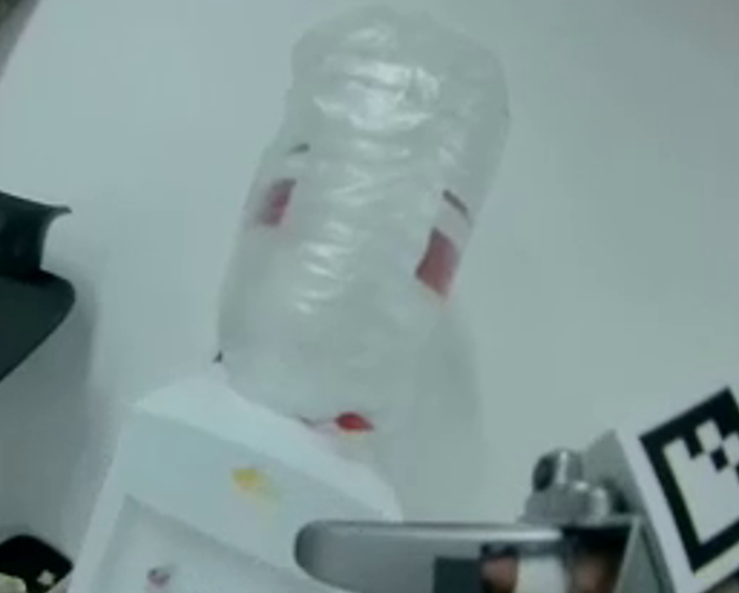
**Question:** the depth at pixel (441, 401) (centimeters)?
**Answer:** That's 80.8 cm.

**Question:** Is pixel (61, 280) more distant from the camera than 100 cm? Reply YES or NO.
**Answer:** NO

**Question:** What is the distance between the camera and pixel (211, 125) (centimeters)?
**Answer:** Maybe 83.0 cm.

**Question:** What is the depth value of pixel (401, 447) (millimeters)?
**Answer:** About 791 mm from the camera.

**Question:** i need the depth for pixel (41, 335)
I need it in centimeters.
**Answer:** That's 50.9 cm.

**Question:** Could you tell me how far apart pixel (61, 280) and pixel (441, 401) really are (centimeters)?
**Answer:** It's about 69.2 cm.

